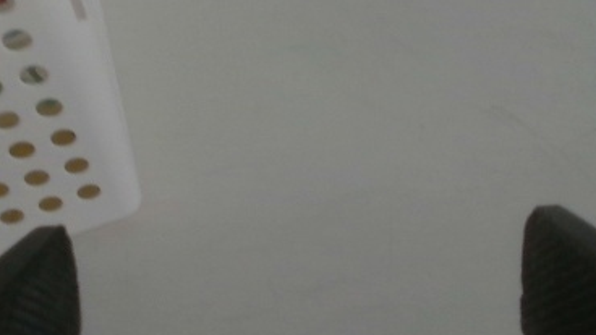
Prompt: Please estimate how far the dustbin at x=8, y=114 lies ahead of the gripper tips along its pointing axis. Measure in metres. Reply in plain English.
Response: In the gripper's forward direction, the gap from the tips to the dustbin at x=8, y=114 measures 0.132 m.

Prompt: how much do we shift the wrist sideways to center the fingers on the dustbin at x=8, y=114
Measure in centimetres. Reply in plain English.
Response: Centering the tool tip on the dustbin at x=8, y=114 calls for a sideways translation of 9.8 cm left.

